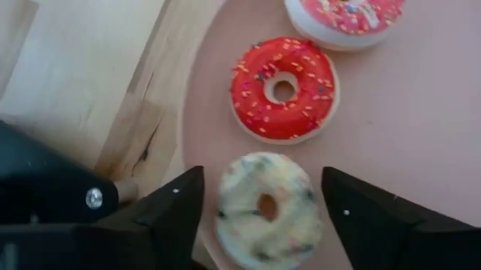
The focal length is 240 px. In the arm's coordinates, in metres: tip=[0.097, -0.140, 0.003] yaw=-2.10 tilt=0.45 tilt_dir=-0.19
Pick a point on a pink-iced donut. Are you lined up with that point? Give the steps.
Pink-iced donut: at (347, 18)
Where the gripper would land: (265, 179)
Offset right in the picture ≈ 0.035 m
Offset up in the picture ≈ 0.068 m
Picture right, in the arm's axes = (cos(yaw), sin(yaw)) = (cos(-2.10), sin(-2.10)) = (-0.505, -0.863)
Picture up, in the arm's axes = (-sin(yaw), cos(yaw)) = (0.863, -0.505)
Move = offset right × picture right + offset up × picture up = 0.035 × (-0.505, -0.863) + 0.068 × (0.863, -0.505) = (0.041, -0.065) m
Goal = tip + move = (0.097, -0.140) + (0.041, -0.065) = (0.138, -0.205) m
Length of the move = √(0.041² + (-0.065)²) = 0.077 m
Lined up (within 0.02 m)? 0.077 ≥ 0.02, so no
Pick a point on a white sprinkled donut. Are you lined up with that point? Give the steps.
White sprinkled donut: at (267, 210)
Where the gripper would land: (265, 179)
Offset right in the picture ≈ 0.002 m
Offset up in the picture ≈ -0.011 m
Picture right, in the arm's axes = (cos(yaw), sin(yaw)) = (cos(-2.10), sin(-2.10)) = (-0.505, -0.863)
Picture up, in the arm's axes = (-sin(yaw), cos(yaw)) = (0.863, -0.505)
Move = offset right × picture right + offset up × picture up = 0.002 × (-0.505, -0.863) + (-0.011) × (0.863, -0.505) = (-0.011, 0.004) m
Goal = tip + move = (0.097, -0.140) + (-0.011, 0.004) = (0.086, -0.136) m
Length of the move = √((-0.011)² + 0.004²) = 0.012 m
Lined up (within 0.02 m)? 0.012 < 0.02, so yes
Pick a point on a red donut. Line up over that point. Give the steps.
Red donut: at (285, 88)
Where the gripper would land: (265, 179)
Offset right in the picture ≈ 0.009 m
Offset up in the picture ≈ 0.041 m
Picture right, in the arm's axes = (cos(yaw), sin(yaw)) = (cos(-2.10), sin(-2.10)) = (-0.505, -0.863)
Picture up, in the arm's axes = (-sin(yaw), cos(yaw)) = (0.863, -0.505)
Move = offset right × picture right + offset up × picture up = 0.009 × (-0.505, -0.863) + 0.041 × (0.863, -0.505) = (0.031, -0.028) m
Goal = tip + move = (0.097, -0.140) + (0.031, -0.028) = (0.128, -0.168) m
Length of the move = √(0.031² + (-0.028)²) = 0.042 m
Lined up already (within 0.02 m)? 0.042 ≥ 0.02, so no
